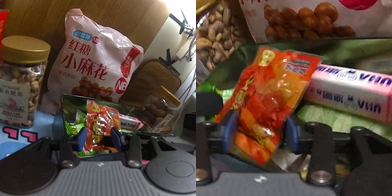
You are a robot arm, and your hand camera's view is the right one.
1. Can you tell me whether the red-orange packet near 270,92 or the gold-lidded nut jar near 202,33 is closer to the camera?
the red-orange packet
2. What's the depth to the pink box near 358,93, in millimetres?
around 138mm
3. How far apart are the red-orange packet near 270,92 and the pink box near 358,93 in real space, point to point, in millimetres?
around 60mm
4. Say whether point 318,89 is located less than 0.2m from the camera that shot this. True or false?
true
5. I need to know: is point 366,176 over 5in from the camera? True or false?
false
